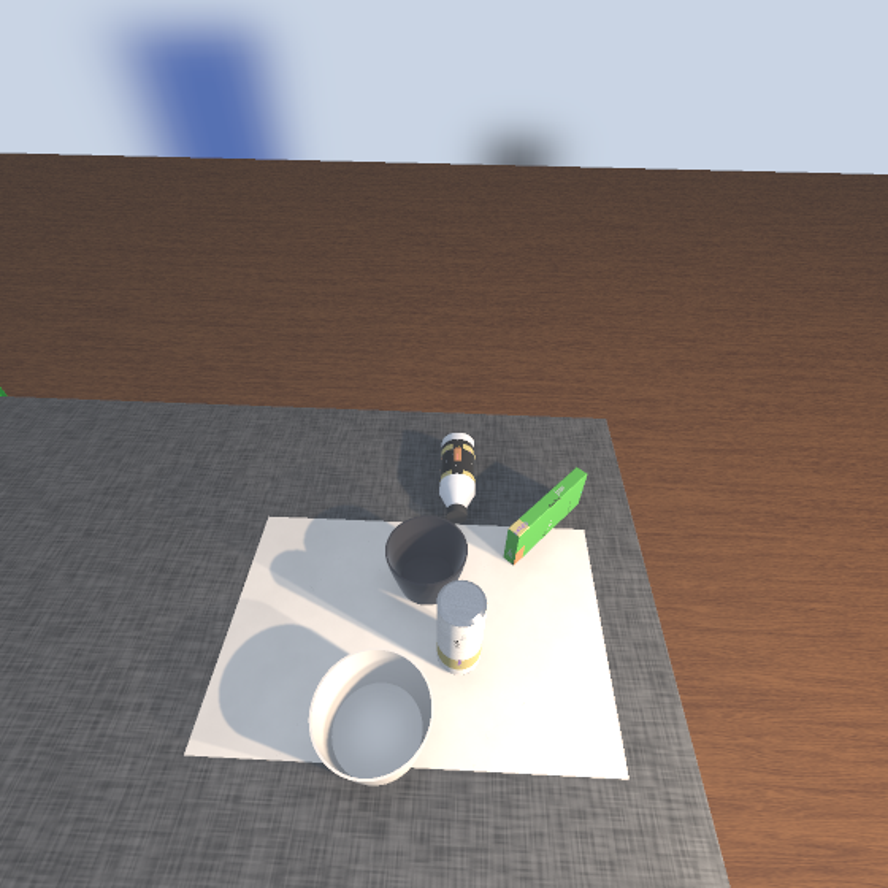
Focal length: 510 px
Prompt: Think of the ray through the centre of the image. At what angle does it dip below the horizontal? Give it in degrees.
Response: 45 deg

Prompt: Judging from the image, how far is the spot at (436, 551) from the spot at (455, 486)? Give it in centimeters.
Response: 9.9 cm

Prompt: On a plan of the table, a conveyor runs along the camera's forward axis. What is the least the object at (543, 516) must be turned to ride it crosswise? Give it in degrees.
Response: 45 deg

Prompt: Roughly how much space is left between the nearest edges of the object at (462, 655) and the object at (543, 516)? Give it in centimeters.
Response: 12.1 cm

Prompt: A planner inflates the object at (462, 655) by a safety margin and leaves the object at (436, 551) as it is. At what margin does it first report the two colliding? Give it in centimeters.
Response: 3.1 cm

